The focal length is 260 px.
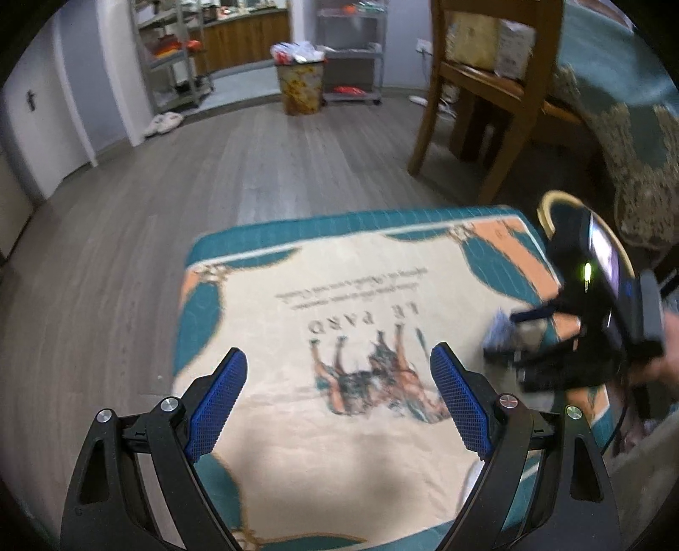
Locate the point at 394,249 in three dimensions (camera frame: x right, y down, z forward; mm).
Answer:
(65, -37, 309)

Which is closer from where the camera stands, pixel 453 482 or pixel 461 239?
pixel 453 482

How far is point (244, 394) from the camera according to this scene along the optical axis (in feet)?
0.697

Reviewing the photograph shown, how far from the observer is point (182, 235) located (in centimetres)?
65.0

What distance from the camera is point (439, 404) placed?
0.693 feet

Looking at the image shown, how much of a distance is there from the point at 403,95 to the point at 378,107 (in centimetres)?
34.1

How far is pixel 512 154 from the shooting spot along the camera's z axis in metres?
0.404

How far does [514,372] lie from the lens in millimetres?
221

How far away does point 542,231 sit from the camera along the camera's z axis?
332mm

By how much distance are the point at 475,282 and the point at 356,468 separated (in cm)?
24.2

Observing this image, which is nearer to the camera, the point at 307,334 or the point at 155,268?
the point at 307,334

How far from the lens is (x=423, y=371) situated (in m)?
0.230

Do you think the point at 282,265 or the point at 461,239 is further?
the point at 461,239

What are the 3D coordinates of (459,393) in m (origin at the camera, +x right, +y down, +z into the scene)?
(0.045, 0.044, 0.086)

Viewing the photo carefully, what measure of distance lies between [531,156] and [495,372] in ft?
4.583

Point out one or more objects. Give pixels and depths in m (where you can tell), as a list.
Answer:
- distant waste basket (299, 80): 0.943 m
- wooden chair (479, 110): 0.696 m
- teal cloth (627, 126)
- blurred sachet (499, 333): 0.233 m

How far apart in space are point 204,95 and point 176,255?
2.008 meters

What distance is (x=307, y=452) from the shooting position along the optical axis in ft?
0.610
